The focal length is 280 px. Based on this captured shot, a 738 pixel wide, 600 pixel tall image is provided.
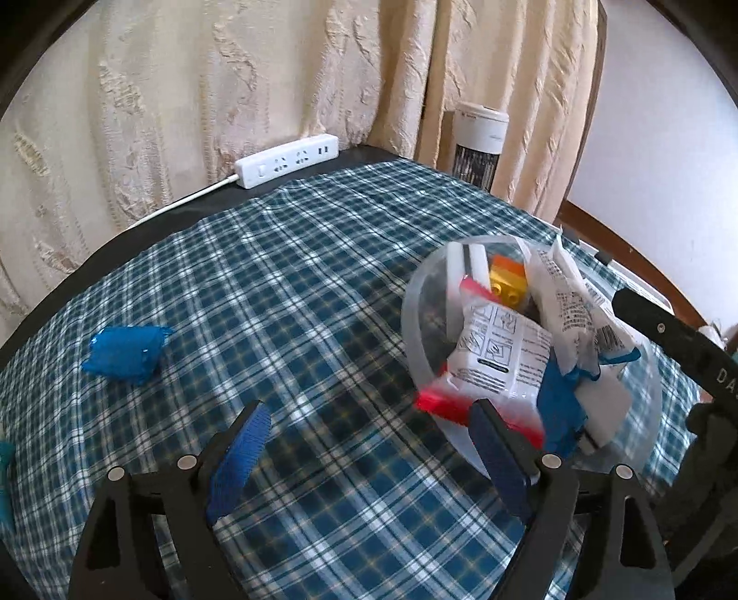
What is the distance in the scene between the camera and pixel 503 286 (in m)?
0.191

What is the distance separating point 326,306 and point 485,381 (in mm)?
134

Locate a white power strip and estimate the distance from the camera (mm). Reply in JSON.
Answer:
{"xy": [286, 159], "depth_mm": 376}

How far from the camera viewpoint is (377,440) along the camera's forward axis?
152mm

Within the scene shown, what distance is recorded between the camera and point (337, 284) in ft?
0.750

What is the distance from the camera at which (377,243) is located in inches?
10.42

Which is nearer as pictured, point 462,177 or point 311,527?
point 311,527

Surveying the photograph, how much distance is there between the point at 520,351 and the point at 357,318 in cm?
11.9

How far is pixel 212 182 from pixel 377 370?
15.47 inches

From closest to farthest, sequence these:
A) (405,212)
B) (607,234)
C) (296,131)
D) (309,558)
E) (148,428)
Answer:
(309,558)
(148,428)
(405,212)
(296,131)
(607,234)

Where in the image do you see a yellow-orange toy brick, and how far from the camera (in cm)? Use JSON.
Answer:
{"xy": [508, 282], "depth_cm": 19.0}

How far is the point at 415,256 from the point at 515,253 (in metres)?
0.094

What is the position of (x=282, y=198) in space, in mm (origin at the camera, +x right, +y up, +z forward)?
(-114, 162, 327)

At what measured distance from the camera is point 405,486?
13.6cm

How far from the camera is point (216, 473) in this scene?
6.4 cm

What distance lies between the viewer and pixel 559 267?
168 mm

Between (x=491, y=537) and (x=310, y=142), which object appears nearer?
(x=491, y=537)

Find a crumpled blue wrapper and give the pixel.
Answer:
[125, 353]

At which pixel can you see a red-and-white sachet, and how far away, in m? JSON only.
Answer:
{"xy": [498, 356], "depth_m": 0.121}

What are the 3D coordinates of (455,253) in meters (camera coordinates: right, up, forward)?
(0.057, 0.048, 0.183)

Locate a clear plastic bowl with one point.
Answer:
[415,323]

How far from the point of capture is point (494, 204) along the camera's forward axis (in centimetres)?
34.2
